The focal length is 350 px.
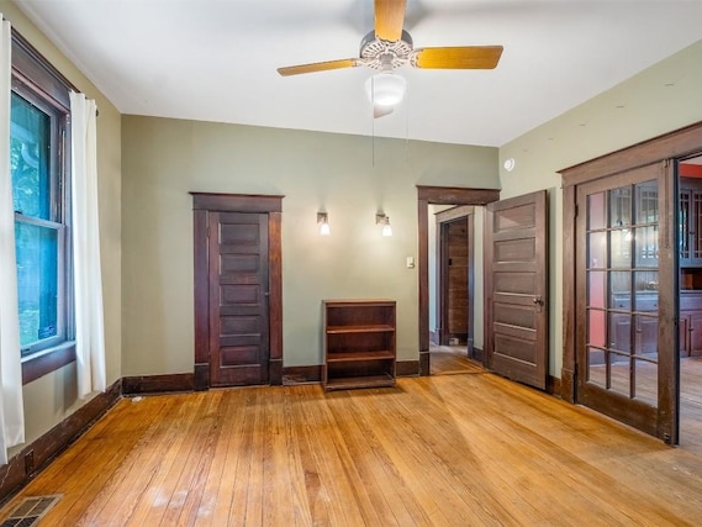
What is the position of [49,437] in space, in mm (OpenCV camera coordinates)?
(-2087, 1205, 2374)

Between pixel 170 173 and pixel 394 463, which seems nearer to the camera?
pixel 394 463

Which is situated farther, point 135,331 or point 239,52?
point 135,331

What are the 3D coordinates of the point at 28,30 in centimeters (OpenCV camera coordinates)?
(-210, -152, 223)

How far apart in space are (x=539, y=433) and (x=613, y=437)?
0.55m

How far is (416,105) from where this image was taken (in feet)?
11.3

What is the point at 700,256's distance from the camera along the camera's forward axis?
17.8ft

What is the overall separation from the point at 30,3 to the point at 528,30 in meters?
3.16

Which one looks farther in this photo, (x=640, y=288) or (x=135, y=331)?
(x=135, y=331)

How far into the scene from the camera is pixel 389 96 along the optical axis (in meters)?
2.49

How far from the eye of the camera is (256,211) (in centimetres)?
388

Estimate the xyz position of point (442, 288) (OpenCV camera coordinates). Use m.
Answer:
(1.57, 0.43, 6.10)

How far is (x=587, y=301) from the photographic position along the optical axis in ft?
11.1

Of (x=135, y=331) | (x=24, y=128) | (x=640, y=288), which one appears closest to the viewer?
(x=24, y=128)

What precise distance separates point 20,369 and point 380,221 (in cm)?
339

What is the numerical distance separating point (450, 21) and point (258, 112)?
2071 millimetres

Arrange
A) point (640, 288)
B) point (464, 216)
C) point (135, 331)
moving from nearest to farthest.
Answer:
point (640, 288), point (135, 331), point (464, 216)

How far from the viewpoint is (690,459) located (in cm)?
247

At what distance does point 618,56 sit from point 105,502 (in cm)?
455

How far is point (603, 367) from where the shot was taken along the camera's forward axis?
10.6ft

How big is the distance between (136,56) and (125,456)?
2.94m

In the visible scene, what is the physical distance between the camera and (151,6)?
2108 millimetres

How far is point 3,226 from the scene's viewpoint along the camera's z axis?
187 cm
